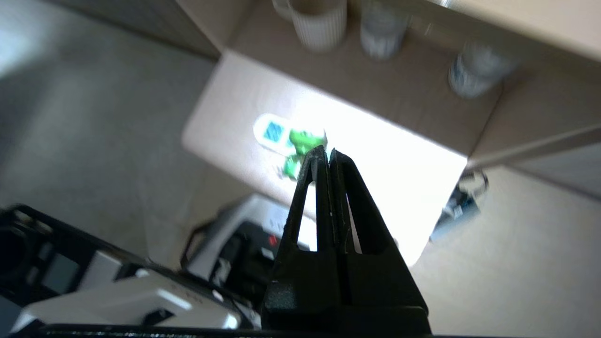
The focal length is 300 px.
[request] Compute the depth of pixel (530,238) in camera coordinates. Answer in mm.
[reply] Approximately 1086 mm.
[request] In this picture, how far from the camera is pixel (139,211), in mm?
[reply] Around 1449 mm.
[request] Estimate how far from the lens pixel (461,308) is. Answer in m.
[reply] I'd say 1.107 m.
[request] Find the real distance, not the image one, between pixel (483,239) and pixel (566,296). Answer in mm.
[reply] Roughly 305 mm.
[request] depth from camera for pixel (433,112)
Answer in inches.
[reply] Looks like 20.5 in.
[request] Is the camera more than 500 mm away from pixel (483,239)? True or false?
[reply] true
